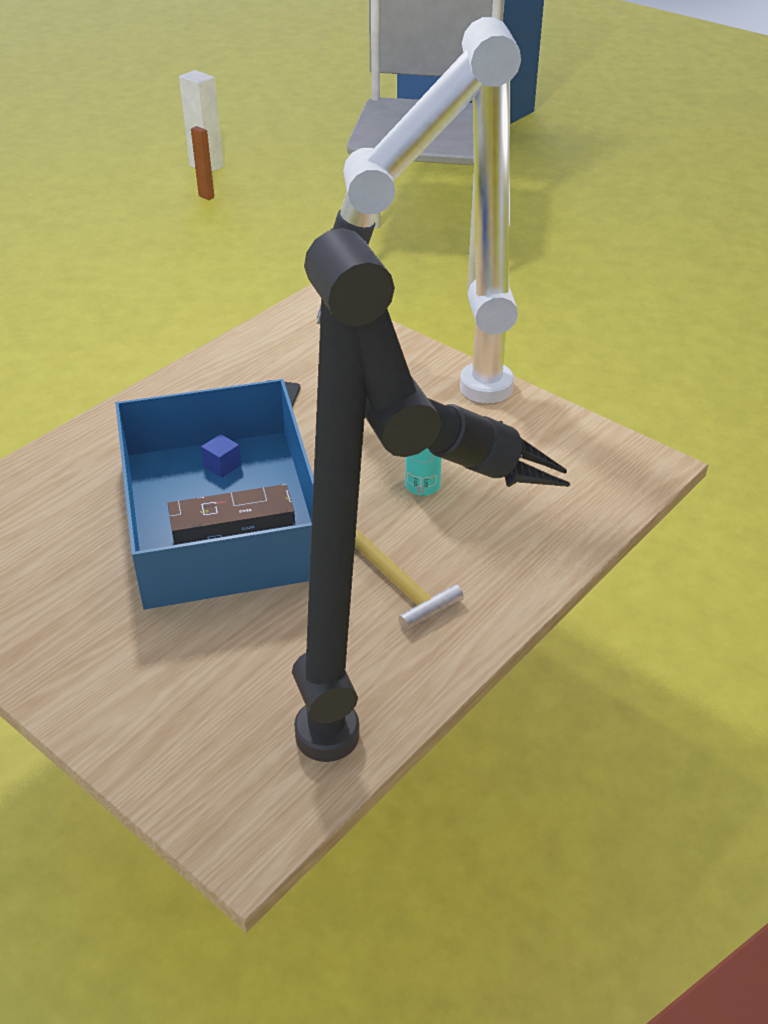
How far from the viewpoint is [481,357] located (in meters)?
2.116

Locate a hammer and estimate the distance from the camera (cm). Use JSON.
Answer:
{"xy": [408, 586], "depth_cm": 175.5}

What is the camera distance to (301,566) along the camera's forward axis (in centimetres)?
177.2

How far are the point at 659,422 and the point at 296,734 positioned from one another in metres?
1.896

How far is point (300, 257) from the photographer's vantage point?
12.516 feet

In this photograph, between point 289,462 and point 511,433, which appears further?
point 289,462

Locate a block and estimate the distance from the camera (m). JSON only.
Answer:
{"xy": [221, 455], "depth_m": 1.959}

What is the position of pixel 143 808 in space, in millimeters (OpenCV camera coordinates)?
(-319, 394, 1479)

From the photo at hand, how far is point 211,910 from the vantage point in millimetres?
2017

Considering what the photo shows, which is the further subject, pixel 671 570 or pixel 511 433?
pixel 671 570

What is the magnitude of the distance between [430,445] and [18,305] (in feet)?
8.947

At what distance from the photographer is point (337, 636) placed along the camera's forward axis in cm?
139.9

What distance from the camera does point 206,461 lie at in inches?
78.46

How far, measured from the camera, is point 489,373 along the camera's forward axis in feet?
7.004

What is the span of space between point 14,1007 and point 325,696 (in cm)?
92.3

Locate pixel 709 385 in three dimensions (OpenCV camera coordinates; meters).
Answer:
(0.948, -0.368, 3.245)

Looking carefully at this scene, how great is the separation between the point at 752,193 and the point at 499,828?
2.954 metres

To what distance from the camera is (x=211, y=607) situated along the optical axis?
1754 mm

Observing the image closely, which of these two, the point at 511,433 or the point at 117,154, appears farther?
the point at 117,154
